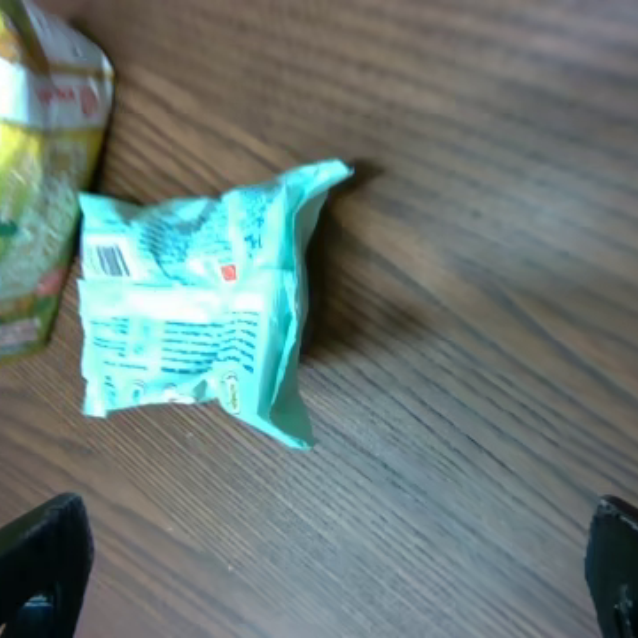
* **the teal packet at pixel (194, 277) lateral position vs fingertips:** 4.7 centimetres left
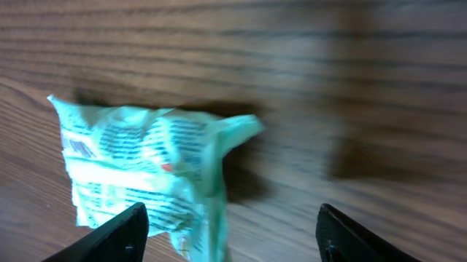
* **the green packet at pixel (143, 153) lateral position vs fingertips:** 4.1 centimetres left
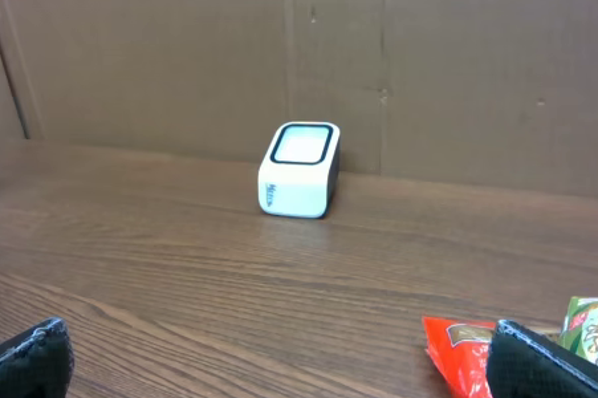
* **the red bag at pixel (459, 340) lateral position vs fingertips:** 12.2 centimetres right
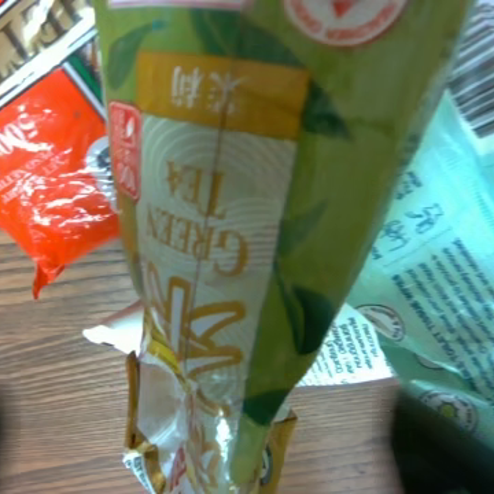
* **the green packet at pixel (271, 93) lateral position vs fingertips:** 1.0 centimetres right
